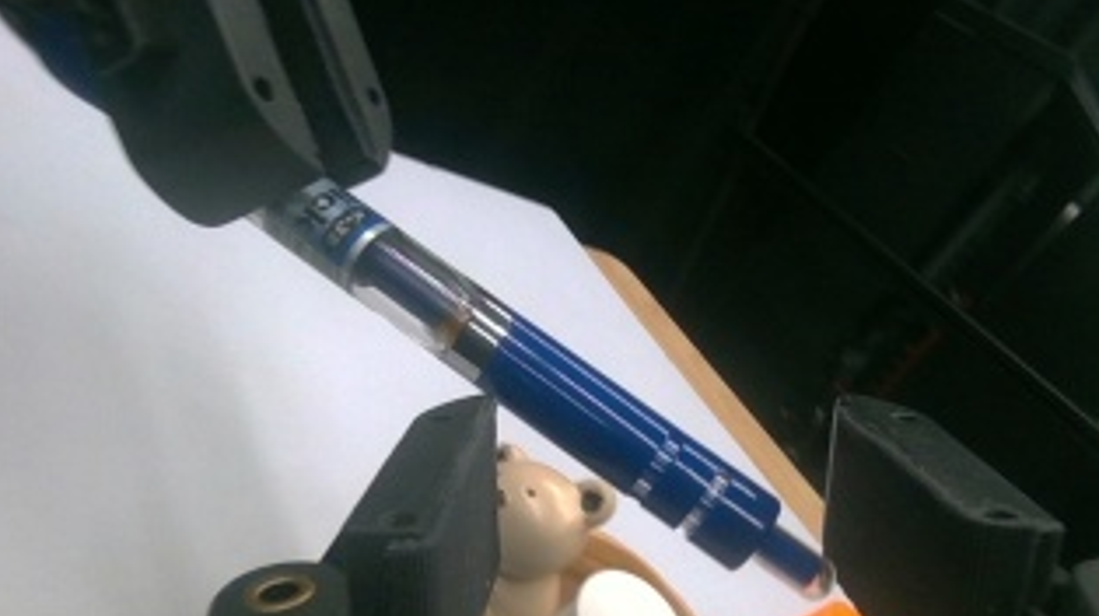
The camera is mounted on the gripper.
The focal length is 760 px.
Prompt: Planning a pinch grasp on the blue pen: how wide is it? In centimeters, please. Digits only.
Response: 1.1

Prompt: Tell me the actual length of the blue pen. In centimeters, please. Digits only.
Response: 9.1

